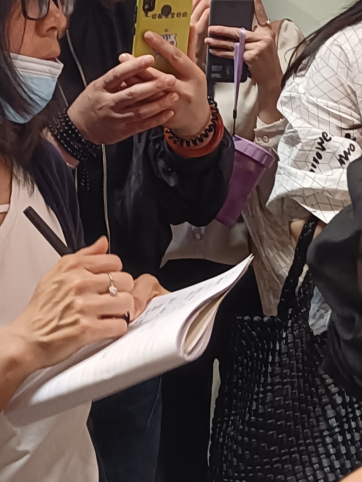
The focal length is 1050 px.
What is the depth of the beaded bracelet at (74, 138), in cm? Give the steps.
Opposite edges: (56, 117), (92, 157)
True size ~ 7.5 cm
Size in pixels = sqrt((92 - 56)**2 + (157 - 117)**2) = 54 px
Depth = focal length * true size / size in pixels = 1050 * 7.5 / 54 = 145.8 cm
